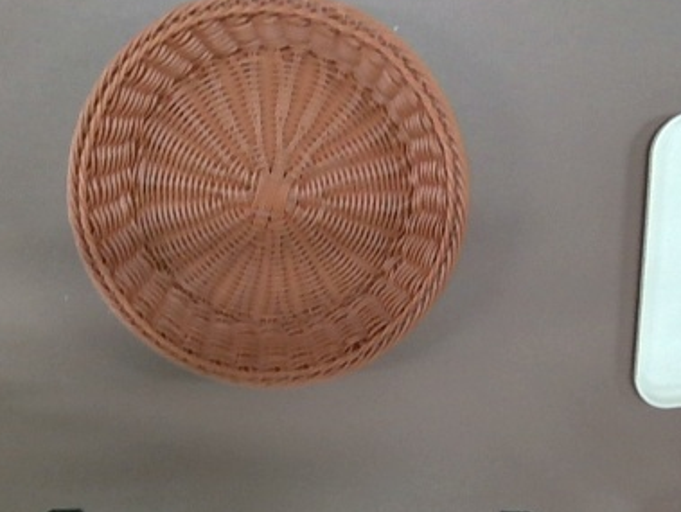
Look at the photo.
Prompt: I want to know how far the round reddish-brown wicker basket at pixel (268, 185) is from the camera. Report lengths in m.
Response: 0.553 m

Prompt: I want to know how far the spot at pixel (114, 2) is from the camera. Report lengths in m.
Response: 0.531 m

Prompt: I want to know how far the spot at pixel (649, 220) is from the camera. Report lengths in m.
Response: 0.595 m

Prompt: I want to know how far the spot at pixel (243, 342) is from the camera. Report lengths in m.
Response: 0.570 m

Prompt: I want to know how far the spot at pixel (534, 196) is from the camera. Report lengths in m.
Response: 0.587 m

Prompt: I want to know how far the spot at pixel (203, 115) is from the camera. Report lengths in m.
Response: 0.540 m

